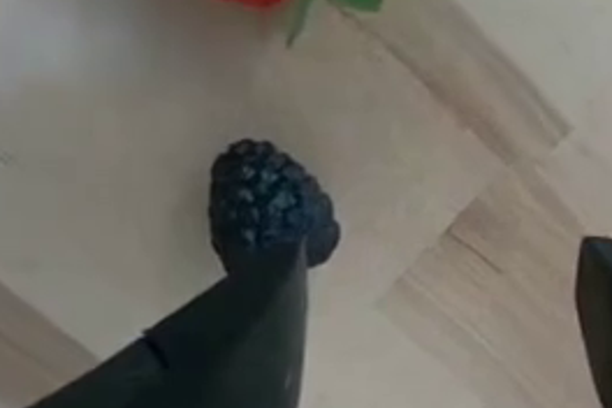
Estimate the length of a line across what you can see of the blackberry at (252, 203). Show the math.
Physical span ≈ 2.2 cm
Opposite edges: (209, 206), (329, 200)
Apparent span = √((329 − 209)² + (206 − 200)²) = 120 px
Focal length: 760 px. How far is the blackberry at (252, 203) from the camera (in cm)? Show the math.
Depth = focal length × physical span ÷ apparent span = 760 × 2.2 ÷ 120 = 13.9 cm
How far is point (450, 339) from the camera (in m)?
0.165
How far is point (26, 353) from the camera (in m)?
0.147
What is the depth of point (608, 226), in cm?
16.8
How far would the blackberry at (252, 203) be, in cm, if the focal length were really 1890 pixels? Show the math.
Depth = focal length × physical span ÷ apparent span = 1890 × 2.2 ÷ 120 = 34.6 cm
